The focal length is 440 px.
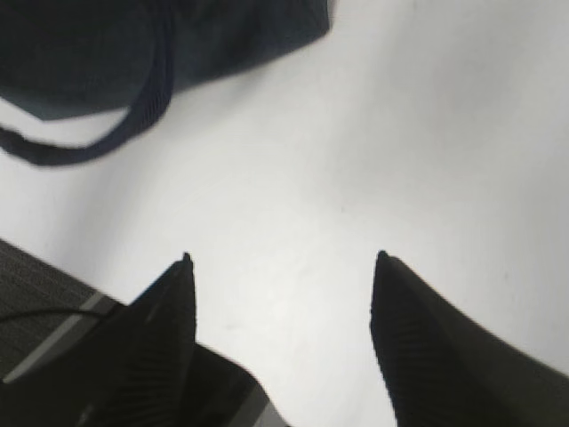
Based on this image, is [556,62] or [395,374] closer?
[395,374]

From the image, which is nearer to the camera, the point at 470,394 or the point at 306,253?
the point at 470,394

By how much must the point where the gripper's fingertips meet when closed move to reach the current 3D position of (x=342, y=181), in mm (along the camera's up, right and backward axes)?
(37, 42, -196)

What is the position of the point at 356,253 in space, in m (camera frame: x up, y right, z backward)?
(-0.040, 0.050, -0.315)

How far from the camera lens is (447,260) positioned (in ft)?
0.994

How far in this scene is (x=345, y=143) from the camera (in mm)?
317

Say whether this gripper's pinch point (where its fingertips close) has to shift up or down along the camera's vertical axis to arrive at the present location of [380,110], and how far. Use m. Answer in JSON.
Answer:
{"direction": "up", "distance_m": 0.087}

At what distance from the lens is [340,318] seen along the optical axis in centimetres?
31.8

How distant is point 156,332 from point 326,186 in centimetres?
24.1

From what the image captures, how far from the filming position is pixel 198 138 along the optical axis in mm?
340

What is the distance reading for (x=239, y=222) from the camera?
333mm

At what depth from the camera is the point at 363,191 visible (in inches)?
12.38

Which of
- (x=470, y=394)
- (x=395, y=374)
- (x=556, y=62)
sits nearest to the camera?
(x=470, y=394)

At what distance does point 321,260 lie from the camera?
320 millimetres

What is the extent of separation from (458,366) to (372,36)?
283mm

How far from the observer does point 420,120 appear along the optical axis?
0.307m

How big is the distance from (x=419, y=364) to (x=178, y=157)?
0.287 metres

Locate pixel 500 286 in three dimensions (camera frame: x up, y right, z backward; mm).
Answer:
(-60, 144, -296)

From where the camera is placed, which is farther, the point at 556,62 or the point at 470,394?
the point at 556,62

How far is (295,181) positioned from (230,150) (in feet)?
0.184

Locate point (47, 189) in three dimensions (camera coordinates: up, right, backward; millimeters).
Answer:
(7, -199, -367)

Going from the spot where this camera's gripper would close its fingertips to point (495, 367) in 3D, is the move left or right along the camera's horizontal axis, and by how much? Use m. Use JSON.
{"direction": "right", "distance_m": 0.035}

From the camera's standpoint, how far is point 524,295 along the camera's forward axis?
29.3 centimetres

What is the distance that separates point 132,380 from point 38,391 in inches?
0.57

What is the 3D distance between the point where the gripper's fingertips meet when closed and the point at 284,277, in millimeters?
207

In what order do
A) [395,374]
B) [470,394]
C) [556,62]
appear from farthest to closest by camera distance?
1. [556,62]
2. [395,374]
3. [470,394]

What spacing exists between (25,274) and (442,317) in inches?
58.10
